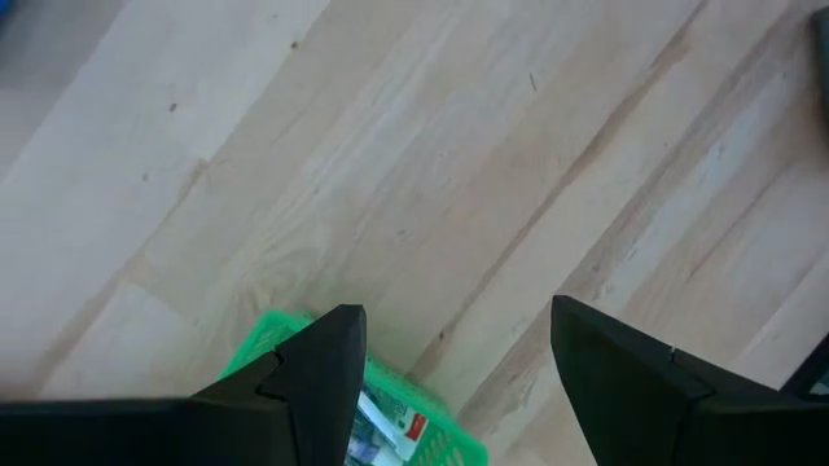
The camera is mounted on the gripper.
**Question:** How far should I advance the hand so its fingertips are level with the green tray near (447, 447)?
**Answer:** About 10.3 cm, forward only.

**Question:** How far is the green tray displaced vertically from the end effector's aim, in the end effector frame?
**Answer:** Should be 15.5 cm down.

